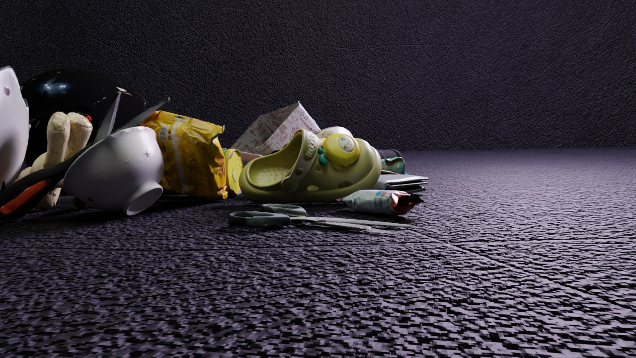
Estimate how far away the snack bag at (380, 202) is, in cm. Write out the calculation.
Edges: (340, 199), (418, 204)
Real span parallel to the image plane ≈ 8.5 cm
Span in the image = √((418 − 340)² + (204 − 199)²) = 78 px
Focal length ≈ 460 px
Distance = focal length × real span ÷ span in the image = 460 × 8.5 ÷ 78 = 50.1 cm
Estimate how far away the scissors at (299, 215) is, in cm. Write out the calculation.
Edges: (228, 217), (410, 225)
Real span parallel to the image plane ≈ 17.5 cm
Span in the image = √((410 − 228)² + (225 − 217)²) = 182 px
Distance = focal length × real span ÷ span in the image = 460 × 17.5 ÷ 182 = 44.2 cm
